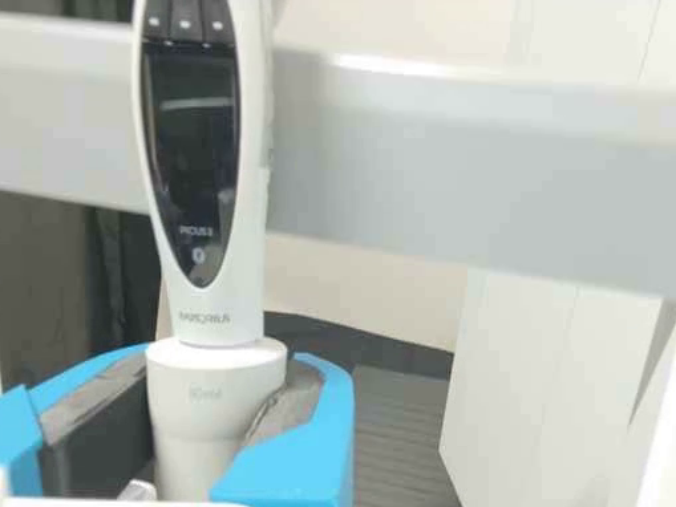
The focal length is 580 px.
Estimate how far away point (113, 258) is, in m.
1.13
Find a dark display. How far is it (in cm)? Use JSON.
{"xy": [189, 80], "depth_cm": 10.0}
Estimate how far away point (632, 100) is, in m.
0.14
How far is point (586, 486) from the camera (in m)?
0.29
